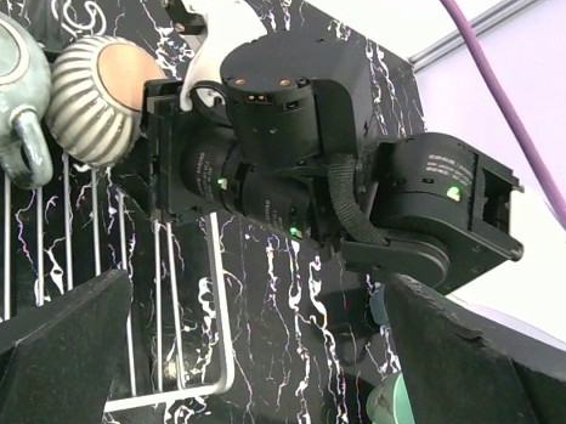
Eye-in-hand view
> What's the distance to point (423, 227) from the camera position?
24.0 centimetres
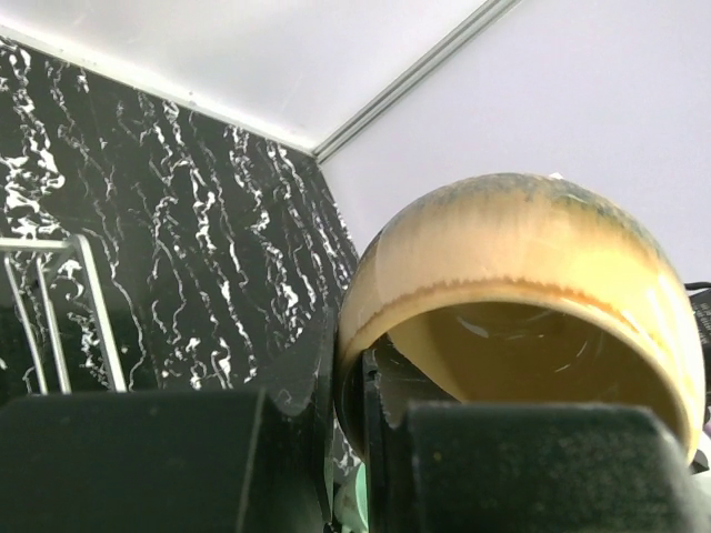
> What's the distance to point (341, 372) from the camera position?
11.5 centimetres
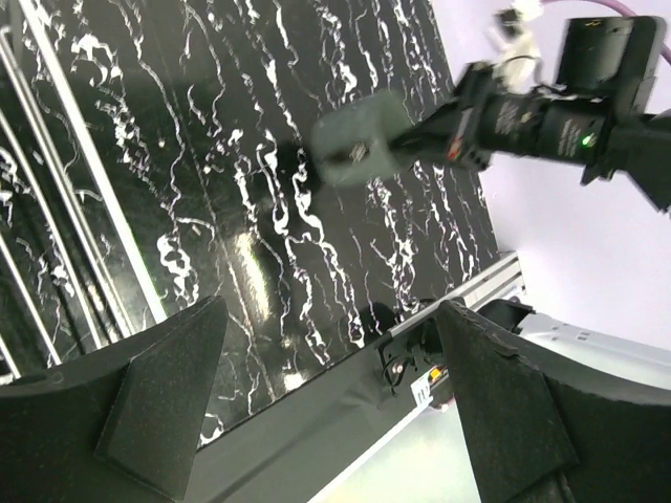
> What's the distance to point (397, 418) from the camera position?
55.1 centimetres
